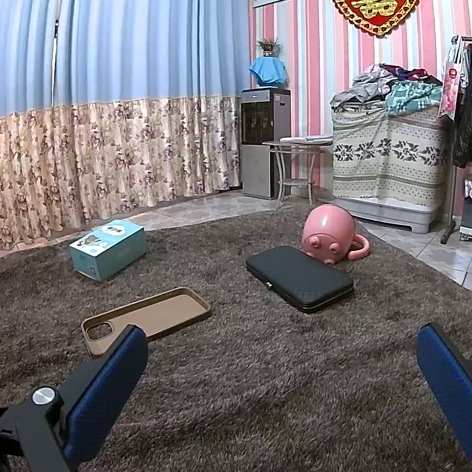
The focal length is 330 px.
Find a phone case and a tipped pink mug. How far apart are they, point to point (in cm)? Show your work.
Phone case: pixel (147, 318), depth ≈ 35.1 cm
Tipped pink mug: pixel (328, 235), depth ≈ 46.5 cm
Offset across the image ≈ 24.2 cm
Depth offset = 46.5 − 35.1 = 11.4 cm
Distance = √(offset across the image² + depth offset²) = √(24.2² + 11.4²) = 26.8 cm
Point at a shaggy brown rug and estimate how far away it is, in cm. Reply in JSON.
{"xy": [254, 403], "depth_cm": 23.2}
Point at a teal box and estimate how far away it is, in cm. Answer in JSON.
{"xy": [108, 249], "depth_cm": 43.2}
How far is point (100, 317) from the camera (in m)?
0.337
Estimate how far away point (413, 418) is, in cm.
21.3
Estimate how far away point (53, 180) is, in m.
1.933
